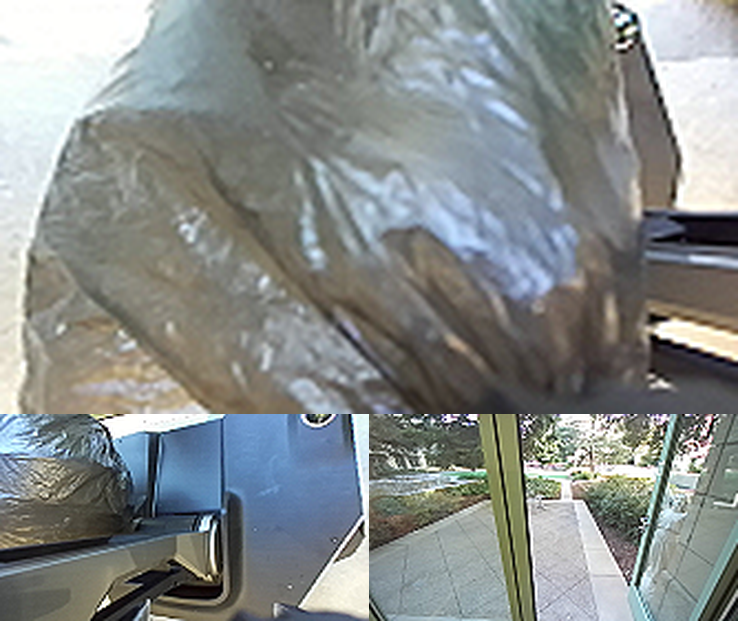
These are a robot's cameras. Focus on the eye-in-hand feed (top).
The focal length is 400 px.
Prompt: What depth does the camera see point (19, 125) at? Give it in cm.
Response: 59.6 cm.

Prompt: Depth to point (10, 151), please. Give it in cm.
Response: 58.7 cm.

Prompt: Answer this for the image: point (656, 142) closer to the camera than point (19, 129)? (yes/no)
Response: Yes.

